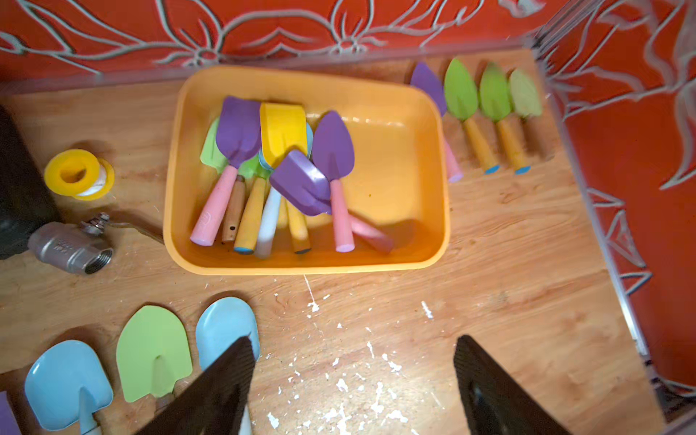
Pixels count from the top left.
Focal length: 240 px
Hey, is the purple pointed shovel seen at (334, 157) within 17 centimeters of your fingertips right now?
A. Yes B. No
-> B. No
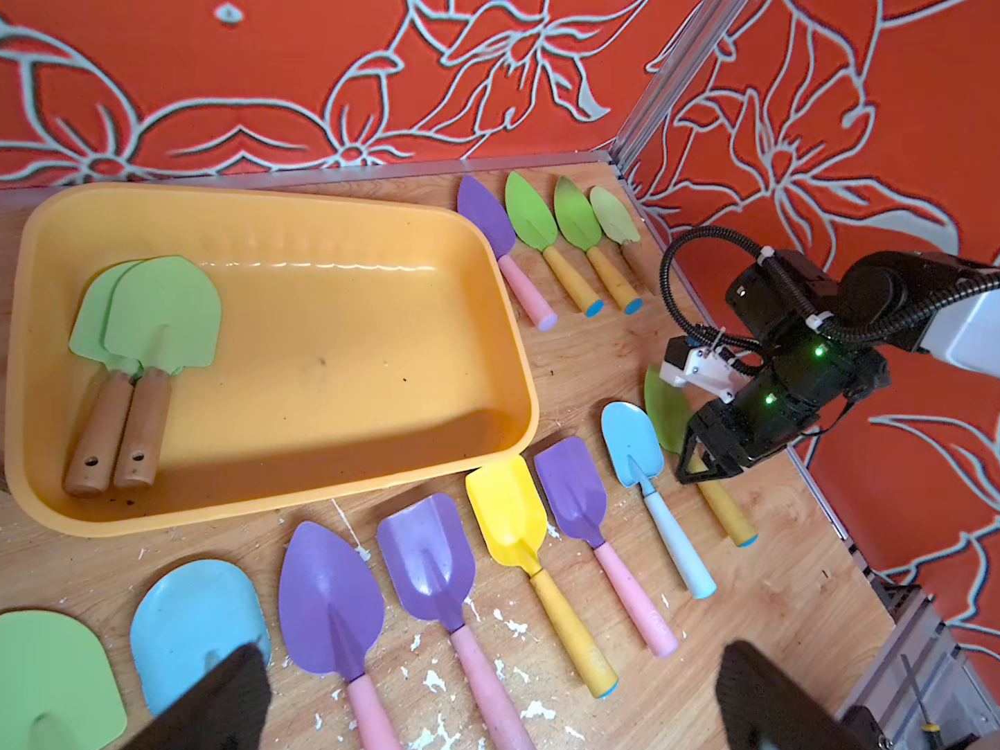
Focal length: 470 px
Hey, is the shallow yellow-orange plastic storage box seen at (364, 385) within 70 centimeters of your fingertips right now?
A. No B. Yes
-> B. Yes
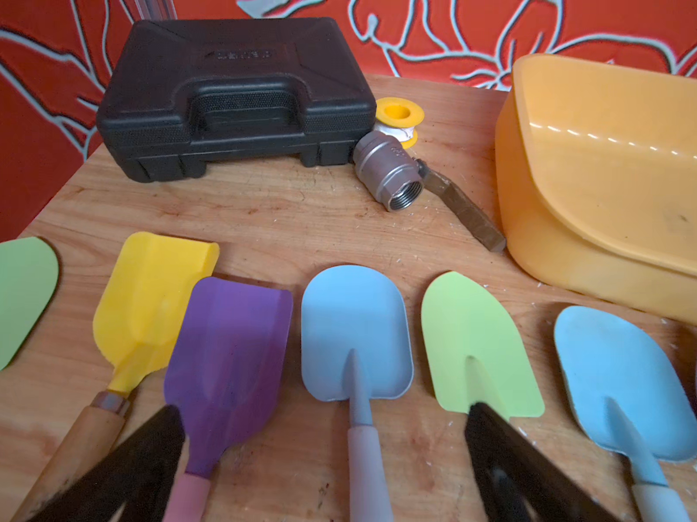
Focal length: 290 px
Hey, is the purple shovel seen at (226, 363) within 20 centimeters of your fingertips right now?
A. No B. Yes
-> B. Yes
